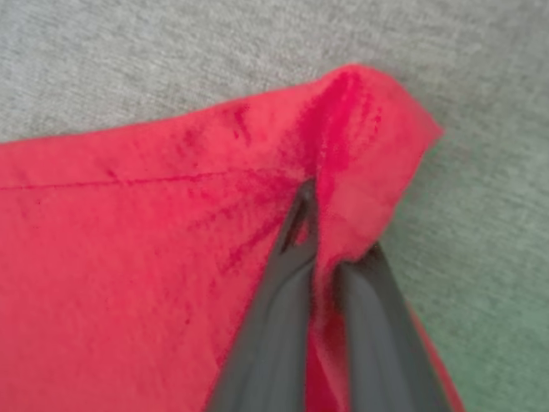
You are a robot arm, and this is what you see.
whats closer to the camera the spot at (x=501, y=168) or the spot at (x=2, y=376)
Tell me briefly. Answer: the spot at (x=501, y=168)
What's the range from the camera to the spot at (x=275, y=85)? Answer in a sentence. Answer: It's about 3.7 inches away.
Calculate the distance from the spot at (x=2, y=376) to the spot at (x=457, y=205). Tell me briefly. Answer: approx 5.3 inches
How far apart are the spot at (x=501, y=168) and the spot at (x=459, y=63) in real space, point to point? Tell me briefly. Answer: Straight line: 1.0 inches.
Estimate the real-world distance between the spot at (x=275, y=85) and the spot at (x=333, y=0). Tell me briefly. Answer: Approximately 0.9 inches.
